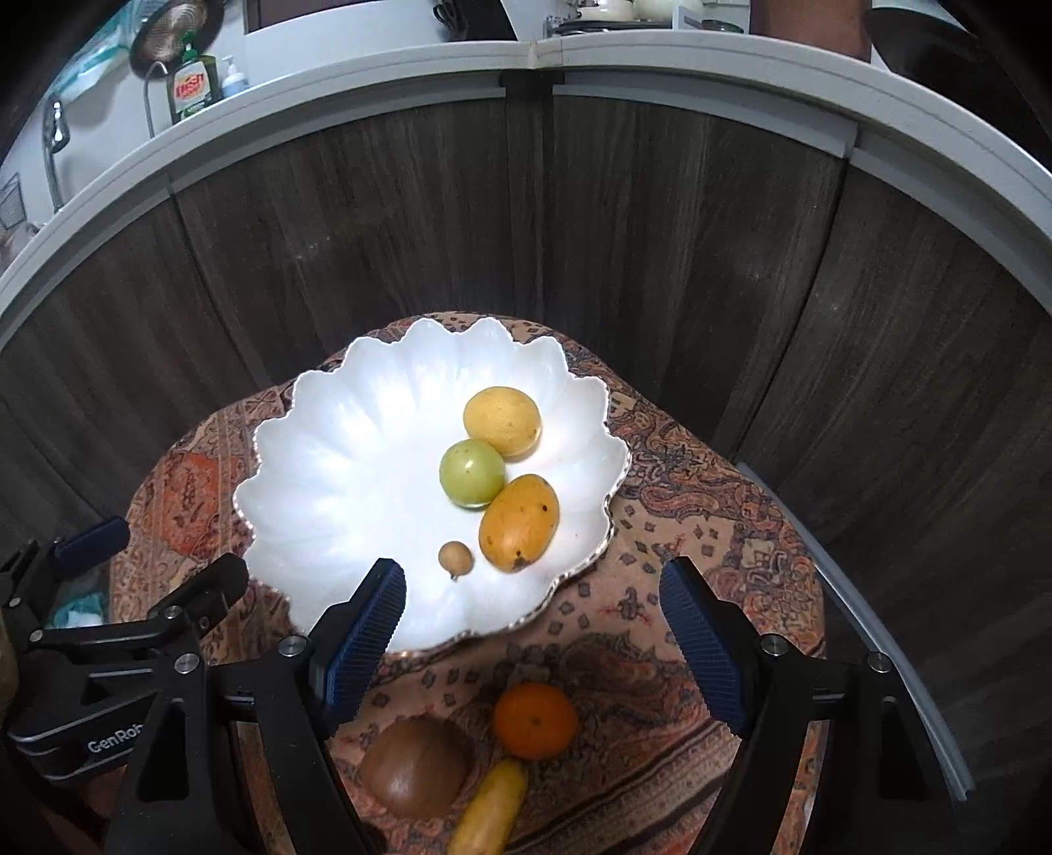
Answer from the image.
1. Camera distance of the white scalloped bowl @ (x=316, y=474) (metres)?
0.304 metres
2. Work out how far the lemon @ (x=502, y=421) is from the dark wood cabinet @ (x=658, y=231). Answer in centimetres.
24.3 centimetres
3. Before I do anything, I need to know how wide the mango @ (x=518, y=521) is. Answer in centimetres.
6.5 centimetres
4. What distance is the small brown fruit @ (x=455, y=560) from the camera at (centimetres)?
25.8 centimetres
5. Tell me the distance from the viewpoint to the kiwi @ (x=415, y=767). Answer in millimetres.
157 millimetres
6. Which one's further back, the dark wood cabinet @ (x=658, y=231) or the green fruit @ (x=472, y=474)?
the dark wood cabinet
